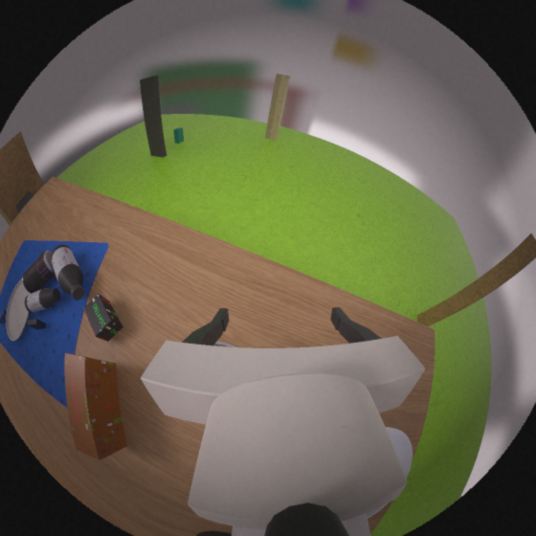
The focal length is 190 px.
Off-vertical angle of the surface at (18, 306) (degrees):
90 deg
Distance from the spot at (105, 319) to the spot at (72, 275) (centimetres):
14.3 cm
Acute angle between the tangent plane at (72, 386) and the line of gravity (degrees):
90 deg
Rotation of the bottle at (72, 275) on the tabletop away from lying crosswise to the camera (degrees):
31 deg
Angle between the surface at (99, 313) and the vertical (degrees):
90 deg
